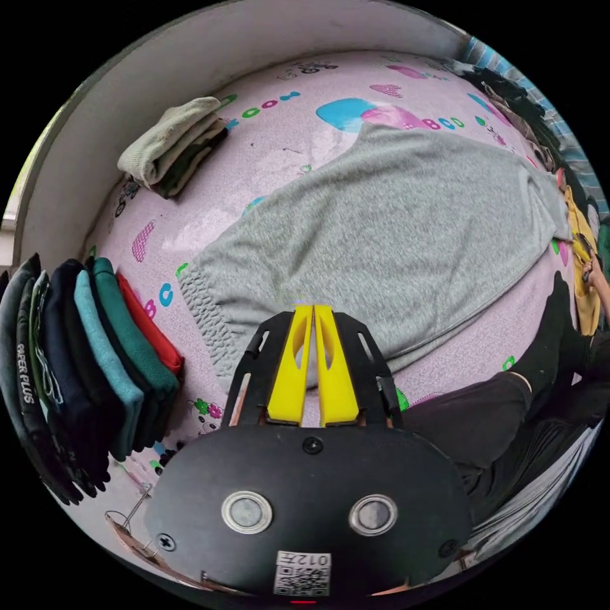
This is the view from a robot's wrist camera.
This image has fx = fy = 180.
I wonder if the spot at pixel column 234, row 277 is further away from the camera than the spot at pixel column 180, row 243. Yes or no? no
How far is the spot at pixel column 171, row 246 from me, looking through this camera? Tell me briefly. Around 28.8 cm.
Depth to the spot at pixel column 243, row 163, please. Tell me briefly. 24.8 cm from the camera.
